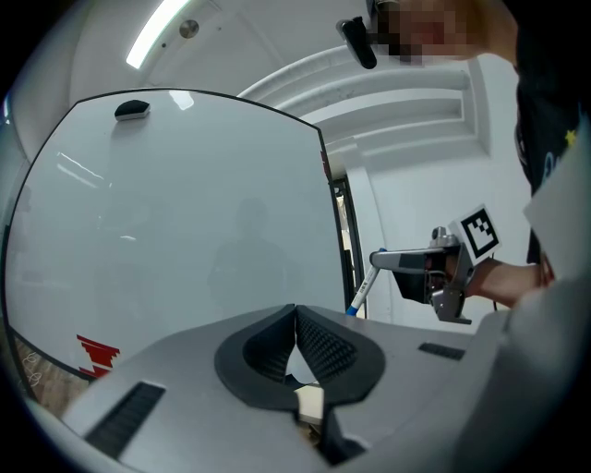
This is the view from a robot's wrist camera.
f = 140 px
1. Is the marker seen at column 361, row 294 or the spot at pixel column 419, row 255 the nearer one?
the spot at pixel column 419, row 255
2. Assess if the spot at pixel column 251, row 109 is at a larger distance from the camera than the whiteboard seen at column 175, row 231.
Yes
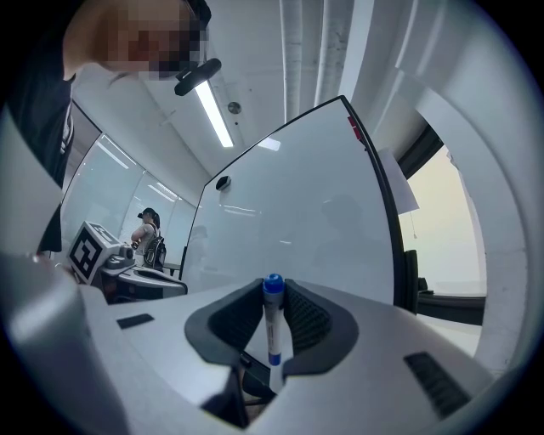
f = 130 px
3. Is the spot at pixel column 249, row 191 or the blue cap seen at column 273, row 284 the nearer one?
the blue cap seen at column 273, row 284
4. Assess if the spot at pixel column 181, row 141 is at a larger distance from the camera than the spot at pixel column 234, row 165.
Yes
